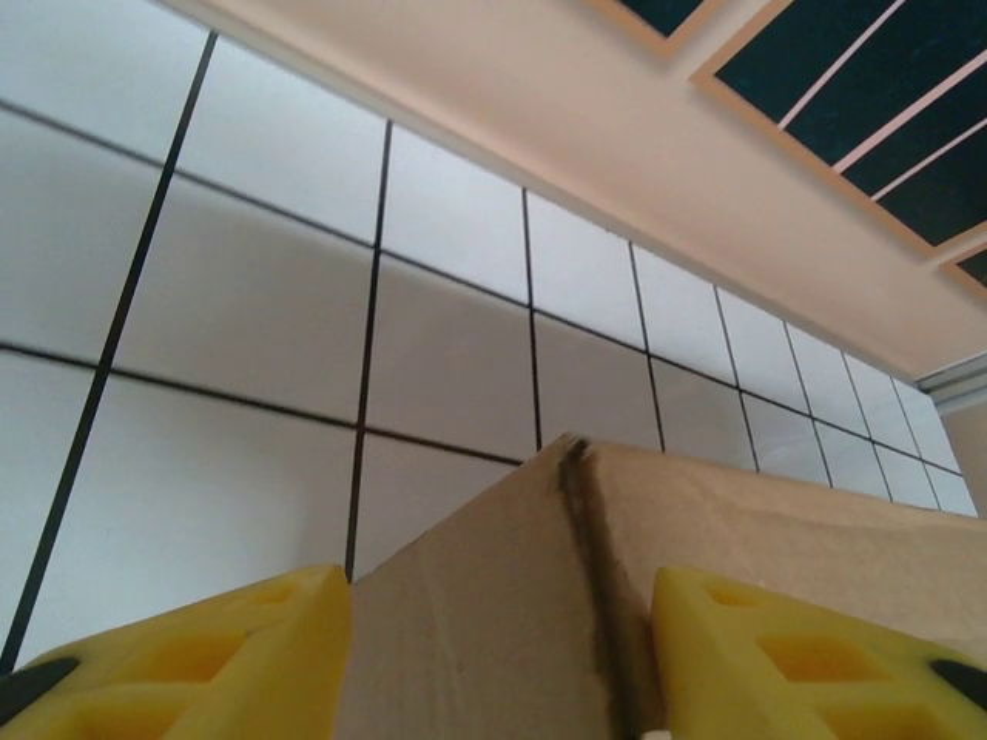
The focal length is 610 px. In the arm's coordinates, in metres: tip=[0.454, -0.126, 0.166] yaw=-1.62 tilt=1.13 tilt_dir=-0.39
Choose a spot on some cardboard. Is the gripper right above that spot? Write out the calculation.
Cardboard: pixel (501, 628)
Where the gripper would land: (227, 678)
Gap right in the picture ≈ 0.012 m
Gap up in the picture ≈ -0.001 m
Picture right, in the arm's axes = (cos(yaw), sin(yaw)) = (cos(-1.62), sin(-1.62)) = (-0.049, -0.999)
Picture up, in the arm's axes = (-sin(yaw), cos(yaw)) = (0.999, -0.049)
Move = gap right × picture right + gap up × picture up = 0.012 × (-0.049, -0.999) + (-0.001) × (0.999, -0.049) = (-0.002, -0.012) m
Goal = tip + move = (0.454, -0.126) + (-0.002, -0.012) = (0.452, -0.138) m
Length of the move = √((-0.002)² + (-0.012)²) = 0.012 m
Lined up (within 0.02 m)? 0.012 < 0.02, so yes
